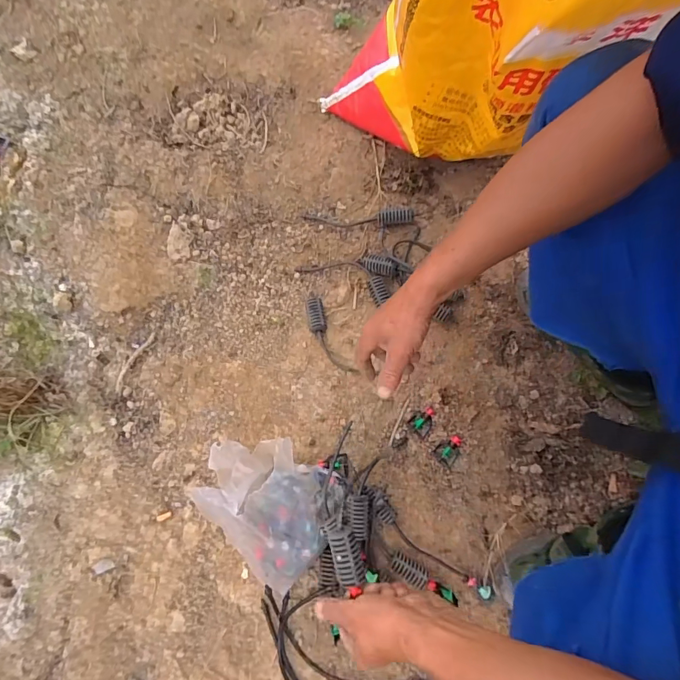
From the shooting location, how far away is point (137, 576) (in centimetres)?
63.8

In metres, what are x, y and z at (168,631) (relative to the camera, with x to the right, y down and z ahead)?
(-0.257, 0.436, 0.623)

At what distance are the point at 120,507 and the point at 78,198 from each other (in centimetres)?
54.1

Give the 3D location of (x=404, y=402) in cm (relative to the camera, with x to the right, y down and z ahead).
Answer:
(10.5, 10.1, 67.8)

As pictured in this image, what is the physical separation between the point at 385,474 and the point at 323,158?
0.56 meters

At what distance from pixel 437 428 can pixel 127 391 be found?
518mm

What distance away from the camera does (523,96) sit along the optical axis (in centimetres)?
44.2

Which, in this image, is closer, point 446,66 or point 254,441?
point 446,66

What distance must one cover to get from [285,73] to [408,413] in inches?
25.93

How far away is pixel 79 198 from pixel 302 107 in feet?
1.43

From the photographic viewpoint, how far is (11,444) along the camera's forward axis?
67.2cm

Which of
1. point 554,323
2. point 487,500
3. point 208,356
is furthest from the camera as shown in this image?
point 208,356

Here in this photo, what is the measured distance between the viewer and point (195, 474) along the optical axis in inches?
26.47

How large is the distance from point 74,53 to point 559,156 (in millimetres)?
892

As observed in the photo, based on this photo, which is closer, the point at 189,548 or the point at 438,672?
the point at 438,672

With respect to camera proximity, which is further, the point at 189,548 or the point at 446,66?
the point at 189,548

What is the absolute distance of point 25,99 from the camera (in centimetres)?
76.7

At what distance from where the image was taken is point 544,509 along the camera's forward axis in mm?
638

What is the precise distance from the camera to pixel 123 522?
659mm

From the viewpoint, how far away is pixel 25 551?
652 mm

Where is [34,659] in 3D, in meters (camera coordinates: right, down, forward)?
(-0.457, 0.477, 0.623)

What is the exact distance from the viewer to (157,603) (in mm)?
630

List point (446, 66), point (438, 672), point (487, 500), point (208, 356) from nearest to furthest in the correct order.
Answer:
point (438, 672), point (446, 66), point (487, 500), point (208, 356)
